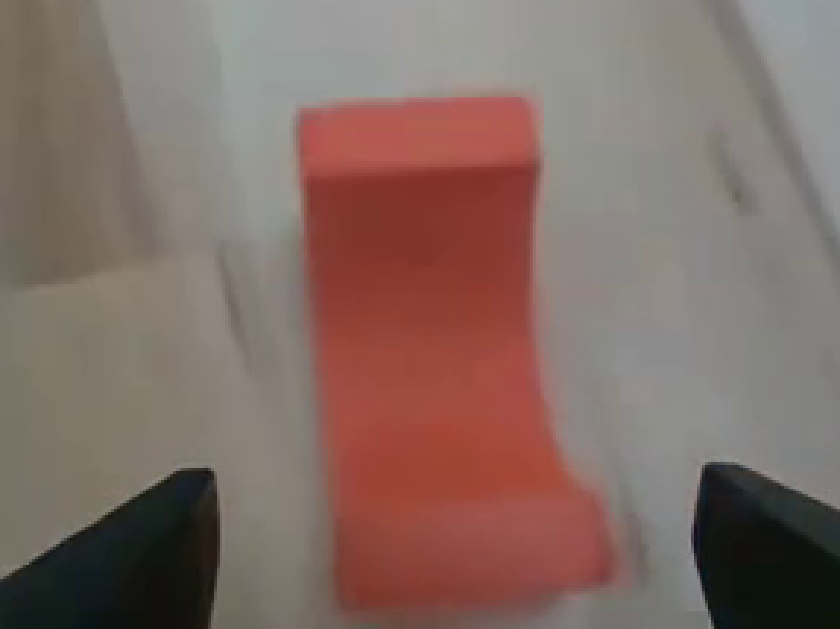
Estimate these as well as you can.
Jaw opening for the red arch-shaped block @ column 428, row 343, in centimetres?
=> 2.9 centimetres.
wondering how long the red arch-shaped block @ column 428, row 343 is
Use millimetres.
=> 59 millimetres.
